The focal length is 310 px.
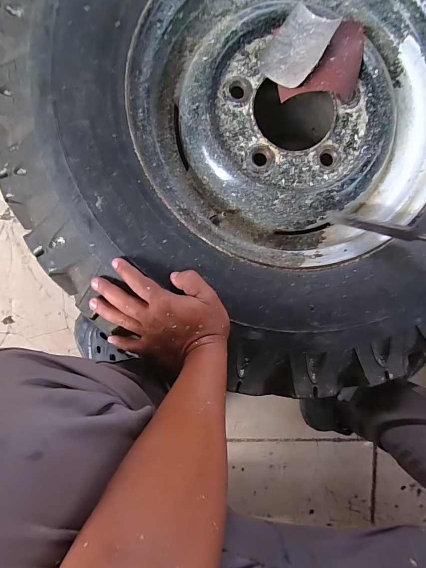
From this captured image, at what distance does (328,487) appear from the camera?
1.956ft

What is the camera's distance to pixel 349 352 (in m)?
0.392

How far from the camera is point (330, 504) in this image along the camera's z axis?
0.593m

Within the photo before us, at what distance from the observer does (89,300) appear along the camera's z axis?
1.233 feet

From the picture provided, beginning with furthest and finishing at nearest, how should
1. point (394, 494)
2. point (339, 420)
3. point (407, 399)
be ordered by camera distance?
point (394, 494) → point (339, 420) → point (407, 399)

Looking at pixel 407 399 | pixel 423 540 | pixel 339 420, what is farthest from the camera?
pixel 339 420

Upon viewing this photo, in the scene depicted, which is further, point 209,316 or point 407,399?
point 407,399

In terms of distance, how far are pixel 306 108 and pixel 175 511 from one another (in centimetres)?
67.6

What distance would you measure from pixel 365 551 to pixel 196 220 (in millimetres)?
398

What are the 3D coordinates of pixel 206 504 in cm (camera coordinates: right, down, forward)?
(-0.4, 13.7, 18.7)

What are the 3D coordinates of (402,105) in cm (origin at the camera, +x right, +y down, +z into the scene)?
(28.7, -26.9, 46.8)

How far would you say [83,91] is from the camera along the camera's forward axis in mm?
372

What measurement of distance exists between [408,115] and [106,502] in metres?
0.590

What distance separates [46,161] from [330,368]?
42.9 cm

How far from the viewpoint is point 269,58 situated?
1.391 ft

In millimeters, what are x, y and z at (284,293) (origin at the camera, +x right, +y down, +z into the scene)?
(90, 12, 387)

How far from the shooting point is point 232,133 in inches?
17.14

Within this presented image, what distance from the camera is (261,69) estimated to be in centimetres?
42.7

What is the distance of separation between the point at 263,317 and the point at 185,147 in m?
0.266

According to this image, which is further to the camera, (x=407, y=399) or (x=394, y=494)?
(x=394, y=494)

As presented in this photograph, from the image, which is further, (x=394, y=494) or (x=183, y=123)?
(x=394, y=494)

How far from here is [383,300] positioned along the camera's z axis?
1.259ft

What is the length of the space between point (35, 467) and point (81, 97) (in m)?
0.381
